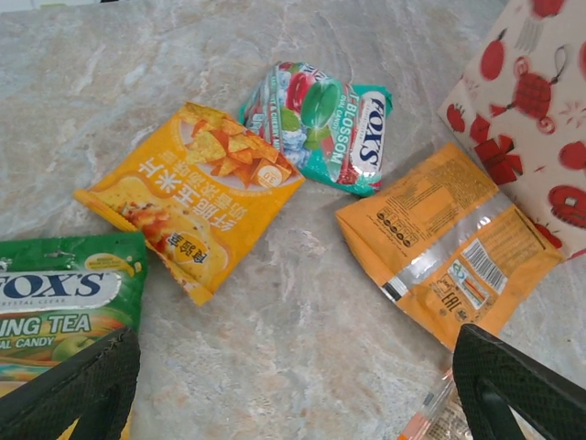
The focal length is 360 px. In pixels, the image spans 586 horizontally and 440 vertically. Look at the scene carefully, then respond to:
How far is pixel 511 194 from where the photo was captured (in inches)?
14.16

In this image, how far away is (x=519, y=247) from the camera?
32.1 centimetres

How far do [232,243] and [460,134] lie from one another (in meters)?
0.283

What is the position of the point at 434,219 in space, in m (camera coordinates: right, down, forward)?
(0.119, -0.002, 0.300)

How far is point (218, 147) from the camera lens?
30.4 cm

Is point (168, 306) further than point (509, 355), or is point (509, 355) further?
point (168, 306)

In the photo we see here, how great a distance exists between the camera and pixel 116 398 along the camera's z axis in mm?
85

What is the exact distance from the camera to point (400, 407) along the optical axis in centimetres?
26.1

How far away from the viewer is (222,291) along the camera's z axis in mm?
277

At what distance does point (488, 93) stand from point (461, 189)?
0.339 feet

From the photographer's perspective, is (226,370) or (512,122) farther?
(512,122)

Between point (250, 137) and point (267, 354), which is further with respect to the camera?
point (250, 137)

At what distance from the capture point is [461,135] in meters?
0.391

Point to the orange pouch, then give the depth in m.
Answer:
(449, 247), 0.294 m

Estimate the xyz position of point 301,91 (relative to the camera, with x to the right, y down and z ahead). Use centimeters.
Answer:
(0.9, -12.2, 33.6)

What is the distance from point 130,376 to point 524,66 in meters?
0.360

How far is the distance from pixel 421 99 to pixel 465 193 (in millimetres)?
166

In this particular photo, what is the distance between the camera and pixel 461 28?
0.530 metres
